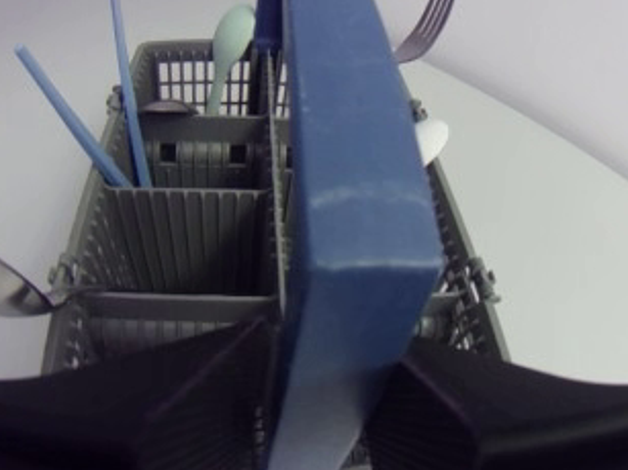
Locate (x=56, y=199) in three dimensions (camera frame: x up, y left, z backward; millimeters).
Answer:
(24, 189, -304)

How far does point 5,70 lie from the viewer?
397mm

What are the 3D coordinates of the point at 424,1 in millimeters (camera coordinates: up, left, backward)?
(268, -128, -476)

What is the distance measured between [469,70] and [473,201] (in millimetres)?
216

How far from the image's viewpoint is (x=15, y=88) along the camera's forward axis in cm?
37.9

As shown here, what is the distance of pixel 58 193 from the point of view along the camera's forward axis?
30.9 cm

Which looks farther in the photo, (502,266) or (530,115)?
(530,115)

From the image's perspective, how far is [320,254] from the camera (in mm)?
51

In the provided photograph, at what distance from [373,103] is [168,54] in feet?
0.72

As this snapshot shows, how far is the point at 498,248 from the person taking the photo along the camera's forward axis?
33.8cm

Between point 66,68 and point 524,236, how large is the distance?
46.4 cm

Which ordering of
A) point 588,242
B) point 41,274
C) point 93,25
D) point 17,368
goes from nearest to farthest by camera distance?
point 17,368, point 41,274, point 588,242, point 93,25

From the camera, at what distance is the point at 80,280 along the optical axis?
0.481 feet

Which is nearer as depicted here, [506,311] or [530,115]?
[506,311]

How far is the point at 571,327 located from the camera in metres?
0.30

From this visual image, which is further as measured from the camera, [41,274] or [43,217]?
[43,217]

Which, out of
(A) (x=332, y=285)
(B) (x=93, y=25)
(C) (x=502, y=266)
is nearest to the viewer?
(A) (x=332, y=285)

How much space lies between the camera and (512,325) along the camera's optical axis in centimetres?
29.4

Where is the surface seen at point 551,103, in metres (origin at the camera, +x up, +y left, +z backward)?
(0.145, -0.267, -0.459)

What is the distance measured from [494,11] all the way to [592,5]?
0.11m

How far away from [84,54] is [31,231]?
246mm

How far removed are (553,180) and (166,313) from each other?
0.38 meters

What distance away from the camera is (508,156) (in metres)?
0.41
